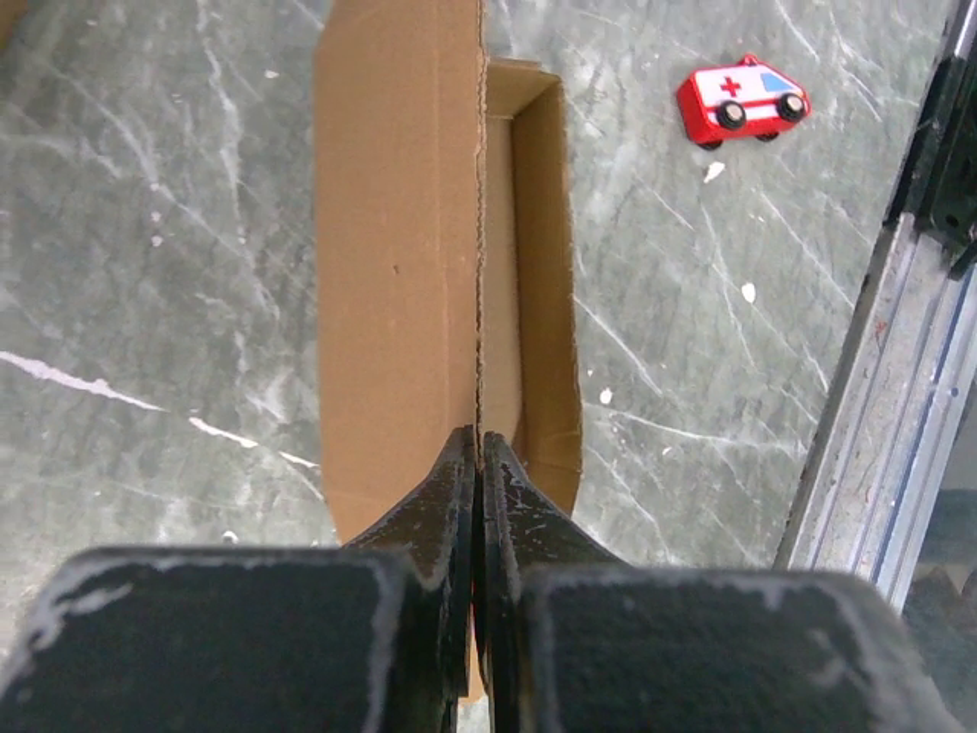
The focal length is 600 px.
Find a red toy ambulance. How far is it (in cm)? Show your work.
Position in the image: (744, 100)
Opposite edges: (733, 66), (754, 136)
Apparent span = sqrt((754 - 733)^2 + (136 - 66)^2) = 73 px
Actual span: about 3.9 cm
Depth = focal length * actual span / apparent span = 600 * 3.9 / 73 = 32.1 cm
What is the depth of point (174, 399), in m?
0.264
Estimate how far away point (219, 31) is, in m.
0.271
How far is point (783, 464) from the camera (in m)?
0.344
